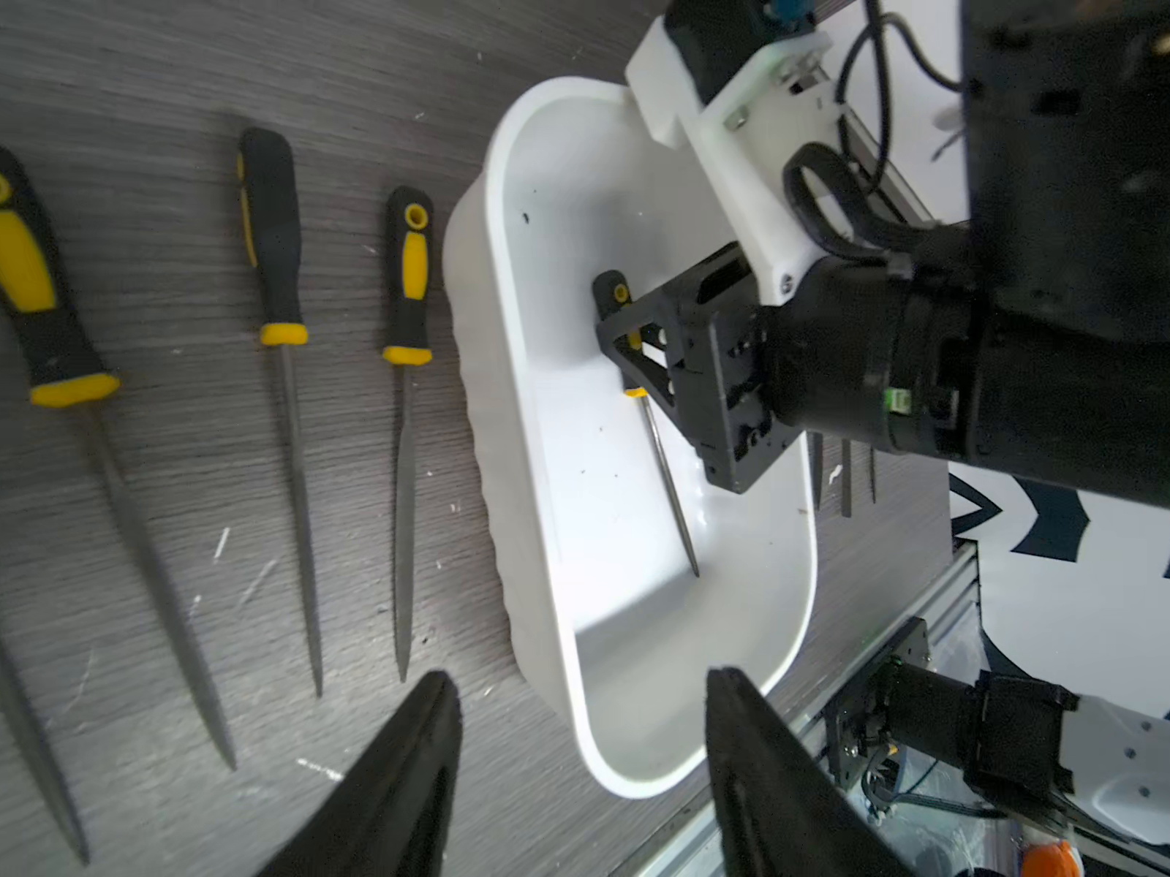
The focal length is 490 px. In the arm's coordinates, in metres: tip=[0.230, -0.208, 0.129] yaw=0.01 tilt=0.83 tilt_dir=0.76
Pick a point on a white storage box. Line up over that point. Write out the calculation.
White storage box: pixel (583, 199)
Spot straight below the gripper: (383, 578)
Error right in the picture ~ 0.089 m
Error up in the picture ~ 0.161 m
Picture right, in the arm's axes = (cos(yaw), sin(yaw)) = (cos(0.01), sin(0.01)) = (1.000, 0.010)
Picture up, in the arm's axes = (-sin(yaw), cos(yaw)) = (-0.010, 1.000)
Move = error right * picture right + error up * picture up = 0.089 * (1.000, 0.010) + 0.161 * (-0.010, 1.000) = (0.087, 0.162) m
Target = tip + move = (0.230, -0.208) + (0.087, 0.162) = (0.317, -0.046) m
Length of the move = sqrt(0.087**2 + 0.162**2) = 0.184 m
Lined up to begin with (within 0.02 m)? 0.184 >= 0.02, so no
